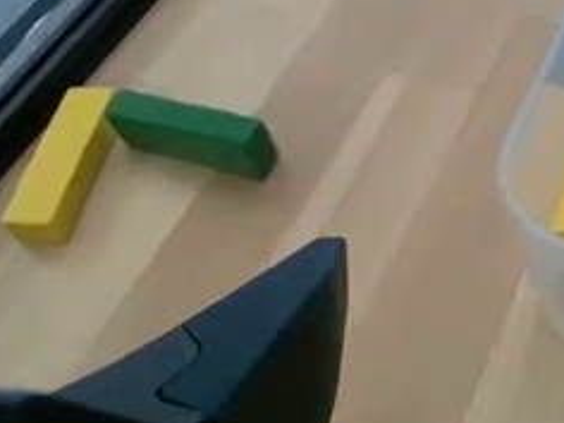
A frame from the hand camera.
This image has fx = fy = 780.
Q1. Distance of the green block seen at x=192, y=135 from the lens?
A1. 12.9 in

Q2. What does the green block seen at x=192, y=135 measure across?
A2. 1.0 in

